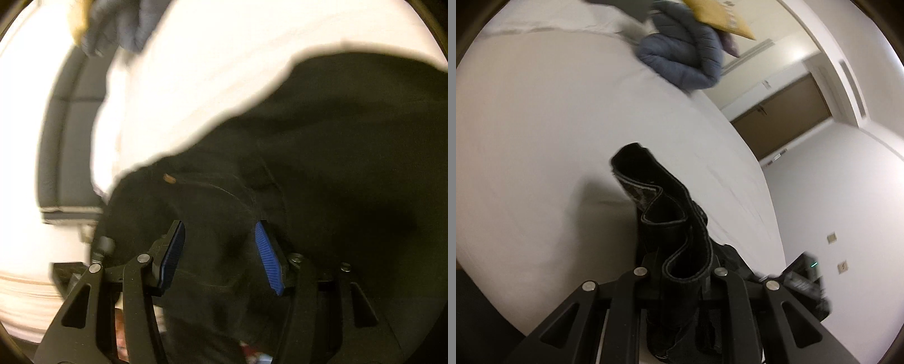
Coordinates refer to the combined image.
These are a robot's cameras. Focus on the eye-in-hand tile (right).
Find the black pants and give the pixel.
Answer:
[668,221]

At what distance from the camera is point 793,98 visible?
1881 mm

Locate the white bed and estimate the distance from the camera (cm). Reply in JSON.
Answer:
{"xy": [540, 126], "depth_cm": 17.6}

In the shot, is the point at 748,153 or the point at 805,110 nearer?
the point at 748,153

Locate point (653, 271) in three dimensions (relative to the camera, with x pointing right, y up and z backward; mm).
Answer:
(-14, -40, -80)

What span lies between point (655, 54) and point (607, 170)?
0.740m

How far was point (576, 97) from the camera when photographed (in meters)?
0.252

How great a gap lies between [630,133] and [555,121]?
0.535ft

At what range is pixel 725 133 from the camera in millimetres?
1010

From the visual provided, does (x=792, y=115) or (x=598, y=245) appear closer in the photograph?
(x=598, y=245)

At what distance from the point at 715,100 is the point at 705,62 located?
4.925 ft

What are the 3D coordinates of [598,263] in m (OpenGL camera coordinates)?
(-0.097, -0.086, -0.175)

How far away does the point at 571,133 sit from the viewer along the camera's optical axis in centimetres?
22.1

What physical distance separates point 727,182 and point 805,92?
100.16 inches

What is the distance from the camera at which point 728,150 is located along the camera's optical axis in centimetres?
86.1

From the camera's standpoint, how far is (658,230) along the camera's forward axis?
0.316 ft

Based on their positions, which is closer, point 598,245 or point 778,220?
point 598,245

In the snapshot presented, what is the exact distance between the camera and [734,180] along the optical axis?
68.4cm

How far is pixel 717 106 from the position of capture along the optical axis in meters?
2.053
